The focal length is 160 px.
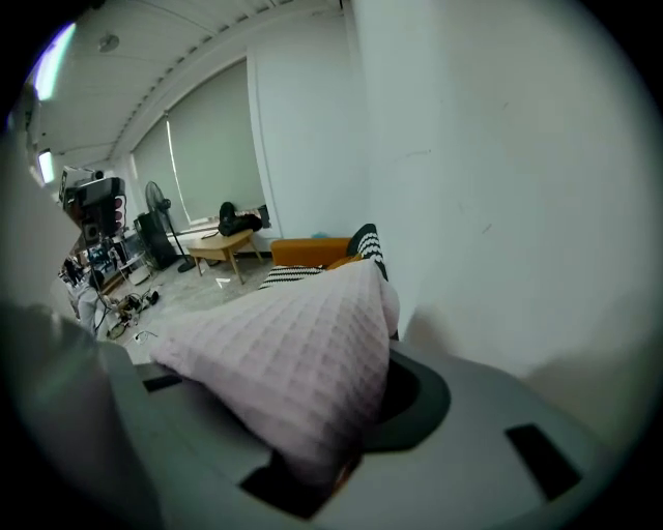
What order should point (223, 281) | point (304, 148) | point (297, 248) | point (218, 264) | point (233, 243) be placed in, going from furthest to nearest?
point (218, 264) > point (223, 281) > point (233, 243) > point (304, 148) > point (297, 248)

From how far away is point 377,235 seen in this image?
686mm

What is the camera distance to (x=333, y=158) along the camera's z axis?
122.5cm

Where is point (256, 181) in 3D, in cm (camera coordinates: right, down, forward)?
(-88.7, -92.0, 158.8)

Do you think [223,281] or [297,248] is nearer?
[297,248]

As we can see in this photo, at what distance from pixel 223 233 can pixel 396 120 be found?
1968mm

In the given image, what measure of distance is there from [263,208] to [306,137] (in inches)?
35.09

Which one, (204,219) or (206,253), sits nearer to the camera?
(206,253)

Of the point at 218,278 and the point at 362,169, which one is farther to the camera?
the point at 218,278

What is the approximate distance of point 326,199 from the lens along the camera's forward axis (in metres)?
1.43

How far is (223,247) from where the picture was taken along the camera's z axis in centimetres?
132.9

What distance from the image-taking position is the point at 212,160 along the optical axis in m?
1.49

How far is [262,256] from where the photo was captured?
200.1 cm

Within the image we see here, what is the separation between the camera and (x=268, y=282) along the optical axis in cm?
92.3

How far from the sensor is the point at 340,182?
1331mm

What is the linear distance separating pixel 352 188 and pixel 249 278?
1.44m

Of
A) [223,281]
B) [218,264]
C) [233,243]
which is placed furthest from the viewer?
[218,264]

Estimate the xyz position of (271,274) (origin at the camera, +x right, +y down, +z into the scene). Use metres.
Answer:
(-0.402, 0.089, 0.985)

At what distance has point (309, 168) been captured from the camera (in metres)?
1.30

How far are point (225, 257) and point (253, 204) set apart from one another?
0.77 m

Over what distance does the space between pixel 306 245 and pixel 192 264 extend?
227.5cm

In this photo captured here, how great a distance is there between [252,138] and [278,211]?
0.89 m

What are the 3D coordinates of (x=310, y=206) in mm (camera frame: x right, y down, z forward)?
(-229, -545, 1497)
